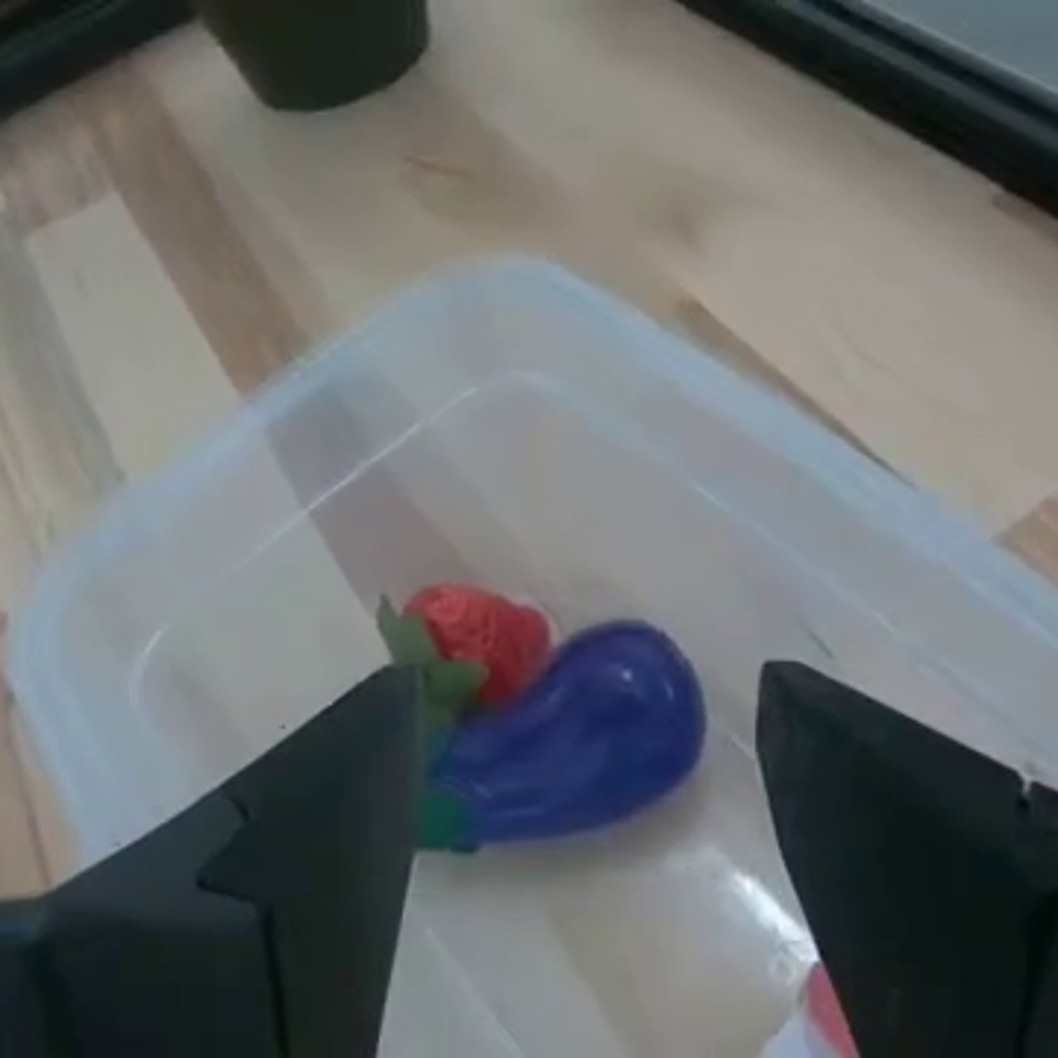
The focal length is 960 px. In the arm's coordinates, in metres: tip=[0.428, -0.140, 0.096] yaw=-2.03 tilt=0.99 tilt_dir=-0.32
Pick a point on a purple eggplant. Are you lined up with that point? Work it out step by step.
Purple eggplant: at (559, 765)
Going straight down, the gripper lands at: (655, 921)
Error right in the image ~ -0.014 m
Error up in the image ~ 0.019 m
Image right, in the arm's axes = (cos(yaw), sin(yaw)) = (cos(-2.03), sin(-2.03)) = (-0.443, -0.896)
Image up, in the arm's axes = (-sin(yaw), cos(yaw)) = (0.896, -0.443)
Move = error right * image right + error up * image up = -0.014 * (-0.443, -0.896) + 0.019 * (0.896, -0.443) = (0.023, 0.004) m
Goal = tip + move = (0.428, -0.140) + (0.023, 0.004) = (0.451, -0.136) m
Length of the move = sqrt(0.023**2 + 0.004**2) = 0.023 m
Lined up (within 0.02 m)? 0.023 >= 0.02, so no
